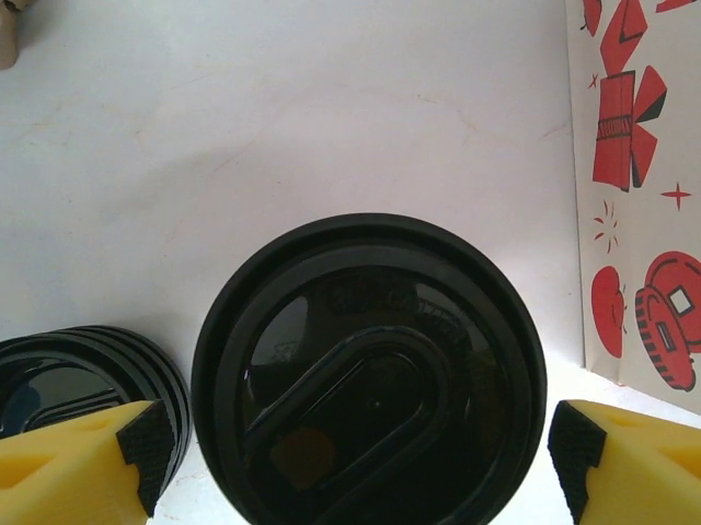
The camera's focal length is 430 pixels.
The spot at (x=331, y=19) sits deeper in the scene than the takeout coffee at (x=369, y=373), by 5 inches.
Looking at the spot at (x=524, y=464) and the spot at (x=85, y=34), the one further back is the spot at (x=85, y=34).
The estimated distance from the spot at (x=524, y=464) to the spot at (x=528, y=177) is 6 inches.
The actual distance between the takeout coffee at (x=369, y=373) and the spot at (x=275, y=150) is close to 6 inches.
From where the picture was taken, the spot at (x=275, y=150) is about 9 inches away.
